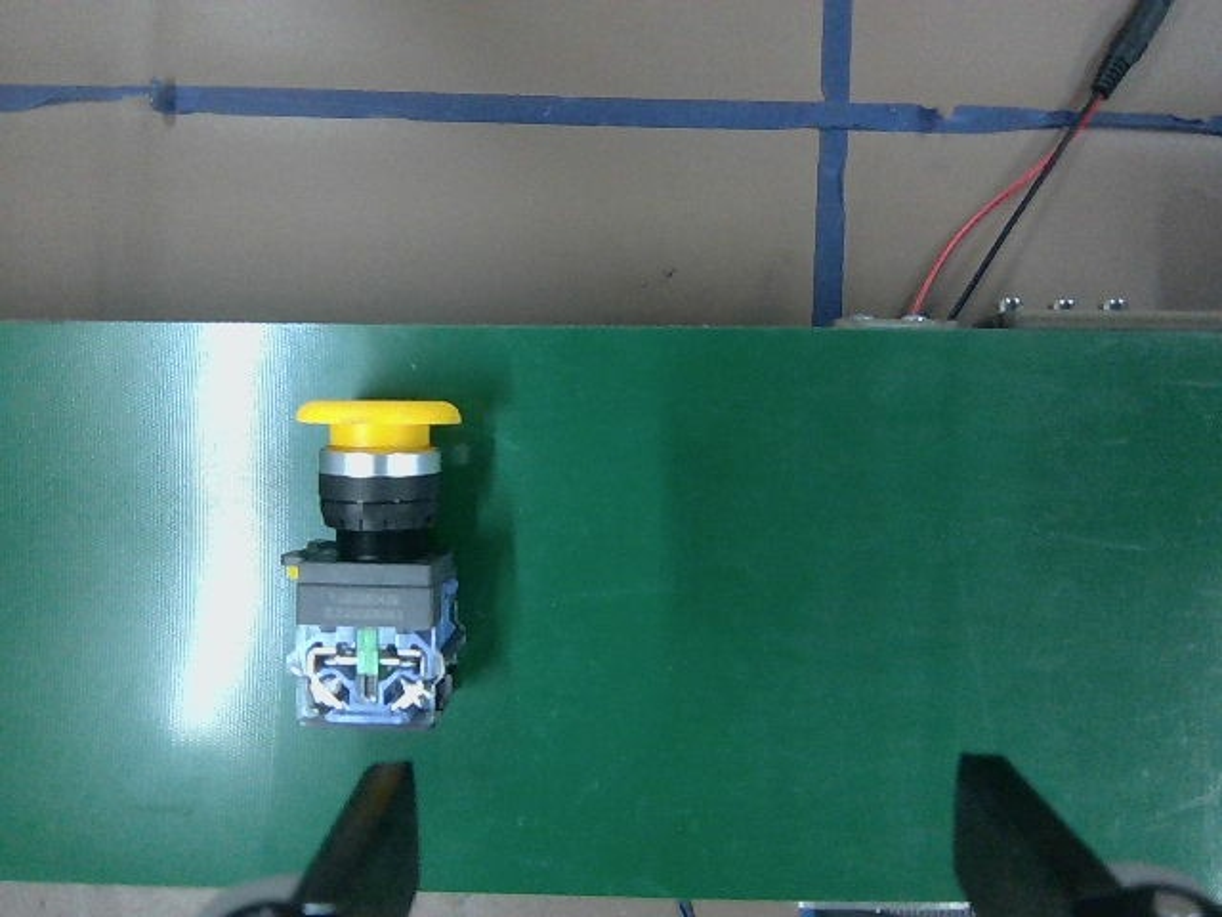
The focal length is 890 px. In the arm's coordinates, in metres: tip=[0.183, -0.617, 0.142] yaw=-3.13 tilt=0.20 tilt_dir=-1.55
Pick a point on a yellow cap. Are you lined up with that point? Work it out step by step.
Yellow cap: pixel (363, 425)
Going straight down, the gripper lands at: (663, 706)
Offset right in the picture: about -0.073 m
Offset up in the picture: about 0.074 m
Picture right, in the arm's axes = (cos(yaw), sin(yaw)) = (cos(-3.13), sin(-3.13)) = (-1.000, -0.012)
Picture up, in the arm's axes = (-sin(yaw), cos(yaw)) = (0.012, -1.000)
Move = offset right * picture right + offset up * picture up = -0.073 * (-1.000, -0.012) + 0.074 * (0.012, -1.000) = (0.074, -0.073) m
New position = tip + move = (0.183, -0.617) + (0.074, -0.073) = (0.257, -0.690) m
Distance to move = sqrt(0.074^2 + (-0.073)^2) = 0.104 m
Lined up (within 0.02 m)? 0.104 >= 0.02, so no
